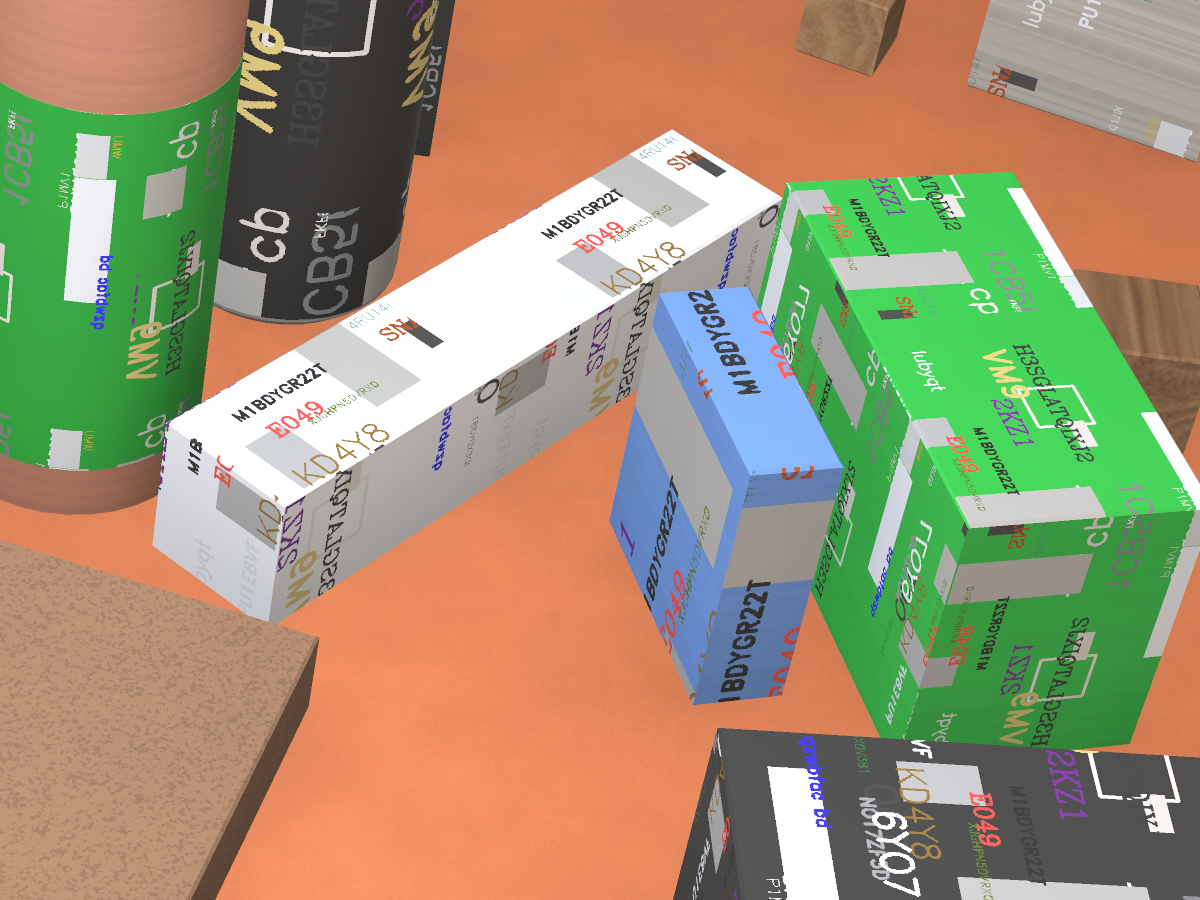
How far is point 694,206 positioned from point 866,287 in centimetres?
9.5

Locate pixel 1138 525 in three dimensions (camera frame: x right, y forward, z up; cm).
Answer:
(12.8, 86.9, -1.8)

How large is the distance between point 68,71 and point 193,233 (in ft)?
0.204

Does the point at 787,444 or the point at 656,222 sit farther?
the point at 656,222

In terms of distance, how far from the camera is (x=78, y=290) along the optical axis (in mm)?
879

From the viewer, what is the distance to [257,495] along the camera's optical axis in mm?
884

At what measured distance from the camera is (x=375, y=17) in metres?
0.933

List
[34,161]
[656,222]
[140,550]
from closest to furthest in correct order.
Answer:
1. [34,161]
2. [140,550]
3. [656,222]

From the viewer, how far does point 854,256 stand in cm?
92.5

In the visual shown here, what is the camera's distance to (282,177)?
0.960m

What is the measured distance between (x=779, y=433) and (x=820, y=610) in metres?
0.085

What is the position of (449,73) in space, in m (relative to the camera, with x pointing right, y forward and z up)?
(-0.045, 1.101, 0.113)

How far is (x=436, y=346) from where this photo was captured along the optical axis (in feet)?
3.062

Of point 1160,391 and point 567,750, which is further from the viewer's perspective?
point 1160,391

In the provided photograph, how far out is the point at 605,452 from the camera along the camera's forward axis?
979mm

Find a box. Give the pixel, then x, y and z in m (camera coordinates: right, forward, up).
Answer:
(449,379), at (-0.038, 0.924, 0.018)

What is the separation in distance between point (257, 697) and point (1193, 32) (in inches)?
15.89

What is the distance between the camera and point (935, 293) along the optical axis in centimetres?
91.9
